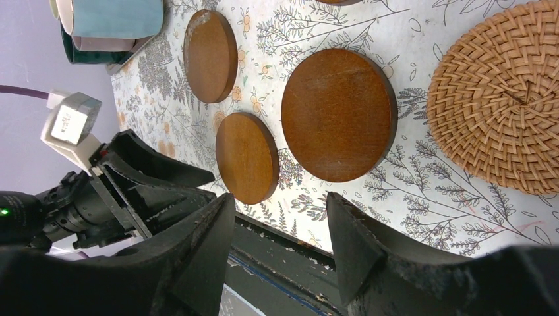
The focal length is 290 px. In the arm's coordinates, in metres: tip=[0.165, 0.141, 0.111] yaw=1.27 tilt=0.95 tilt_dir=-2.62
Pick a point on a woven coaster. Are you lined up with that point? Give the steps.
Woven coaster: at (494, 100)
Where the gripper would land if lowered straight down: (374, 159)
Offset right in the picture ≈ 0.066 m
Offset up in the picture ≈ 0.047 m
Picture right, in the arm's axes = (cos(yaw), sin(yaw)) = (cos(1.27), sin(1.27)) = (0.296, 0.955)
Picture up, in the arm's axes = (-sin(yaw), cos(yaw)) = (-0.955, 0.296)
Move = offset right * picture right + offset up * picture up = 0.066 * (0.296, 0.955) + 0.047 * (-0.955, 0.296) = (-0.025, 0.077) m
Goal = tip + move = (0.165, 0.141) + (-0.025, 0.077) = (0.140, 0.218) m
Distance to move = sqrt((-0.025)^2 + 0.077^2) = 0.081 m
Lined up (within 0.02 m)? 0.081 >= 0.02, so no
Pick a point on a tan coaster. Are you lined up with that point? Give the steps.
Tan coaster: at (338, 103)
Where the gripper would land if lowered straight down: (374, 159)
Offset right in the picture ≈ -0.034 m
Offset up in the picture ≈ 0.040 m
Picture right, in the arm's axes = (cos(yaw), sin(yaw)) = (cos(1.27), sin(1.27)) = (0.296, 0.955)
Picture up, in the arm's axes = (-sin(yaw), cos(yaw)) = (-0.955, 0.296)
Move = offset right * picture right + offset up * picture up = -0.034 * (0.296, 0.955) + 0.040 * (-0.955, 0.296) = (-0.048, -0.021) m
Goal = tip + move = (0.165, 0.141) + (-0.048, -0.021) = (0.117, 0.120) m
Distance to move = sqrt((-0.048)^2 + (-0.021)^2) = 0.052 m
Lined up (within 0.02 m)? 0.052 >= 0.02, so no
